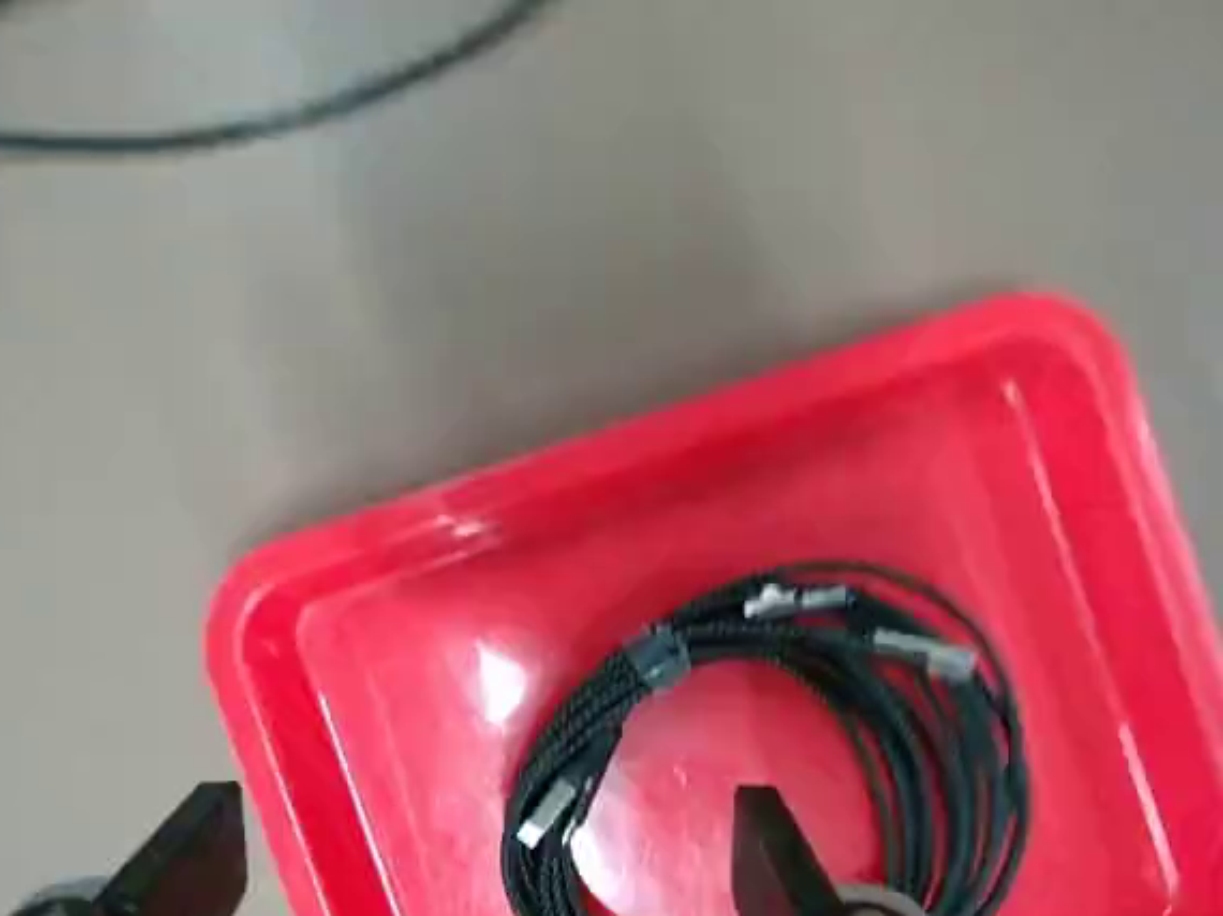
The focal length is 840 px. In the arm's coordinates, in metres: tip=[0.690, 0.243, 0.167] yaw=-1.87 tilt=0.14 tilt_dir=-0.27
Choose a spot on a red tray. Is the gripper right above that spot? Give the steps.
Red tray: pixel (395, 644)
Going straight down, the gripper lands at: (528, 663)
Error right in the image ≈ -0.052 m
Error up in the image ≈ 0.007 m
Image right, in the arm's axes = (cos(yaw), sin(yaw)) = (cos(-1.87), sin(-1.87)) = (-0.295, -0.956)
Image up, in the arm's axes = (-sin(yaw), cos(yaw)) = (0.956, -0.295)
Move = error right × image right + error up × image up = -0.052 × (-0.295, -0.956) + 0.007 × (0.956, -0.295) = (0.022, 0.048) m
Goal = tip + move = (0.690, 0.243) + (0.022, 0.048) = (0.712, 0.291) m
Distance to move = √(0.022² + 0.048²) = 0.053 m
Lined up (within 0.02 m)? 0.053 ≥ 0.02, so no
